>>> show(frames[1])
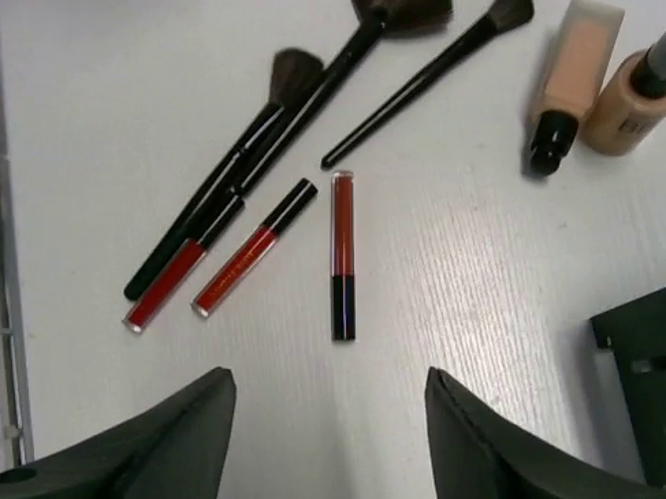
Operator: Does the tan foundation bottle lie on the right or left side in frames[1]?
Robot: Right
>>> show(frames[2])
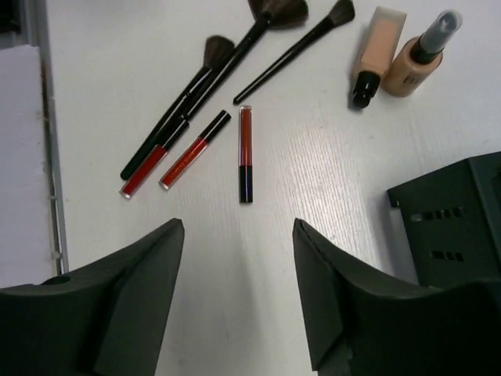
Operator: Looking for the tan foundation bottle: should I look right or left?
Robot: Right
